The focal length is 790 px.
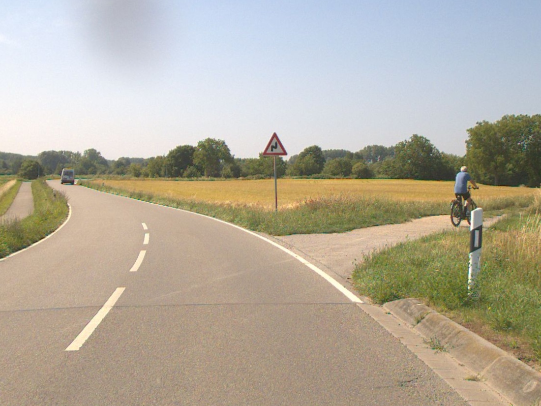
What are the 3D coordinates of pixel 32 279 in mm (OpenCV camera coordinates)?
(-3853, 1174, 12879)

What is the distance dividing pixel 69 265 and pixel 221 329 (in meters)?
7.23

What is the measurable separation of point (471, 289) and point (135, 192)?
59.8 meters

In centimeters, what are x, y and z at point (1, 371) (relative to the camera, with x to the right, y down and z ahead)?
(-217, 129, 643)

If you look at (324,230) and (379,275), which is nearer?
(379,275)

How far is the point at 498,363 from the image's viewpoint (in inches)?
246

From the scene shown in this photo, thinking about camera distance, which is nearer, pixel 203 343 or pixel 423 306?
pixel 203 343

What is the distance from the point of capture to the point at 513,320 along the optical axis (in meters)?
7.24

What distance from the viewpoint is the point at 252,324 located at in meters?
8.38

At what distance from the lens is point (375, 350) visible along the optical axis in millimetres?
7105

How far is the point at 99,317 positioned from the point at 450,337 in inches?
152

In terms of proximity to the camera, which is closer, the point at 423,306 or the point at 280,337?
the point at 280,337

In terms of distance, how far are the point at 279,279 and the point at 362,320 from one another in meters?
3.46

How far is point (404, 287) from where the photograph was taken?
997 centimetres

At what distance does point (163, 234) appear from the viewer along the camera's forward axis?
74.0 ft

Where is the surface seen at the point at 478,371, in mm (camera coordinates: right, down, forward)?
(1668, 1289, 6438)

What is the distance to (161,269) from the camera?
44.1 ft

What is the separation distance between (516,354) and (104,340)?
3756 mm

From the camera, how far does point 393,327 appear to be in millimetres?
8235

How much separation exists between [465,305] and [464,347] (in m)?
1.45

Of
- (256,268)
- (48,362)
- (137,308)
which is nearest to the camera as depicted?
(48,362)

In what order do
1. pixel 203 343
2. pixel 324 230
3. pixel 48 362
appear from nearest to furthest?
pixel 48 362 < pixel 203 343 < pixel 324 230

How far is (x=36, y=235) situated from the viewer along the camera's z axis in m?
22.7
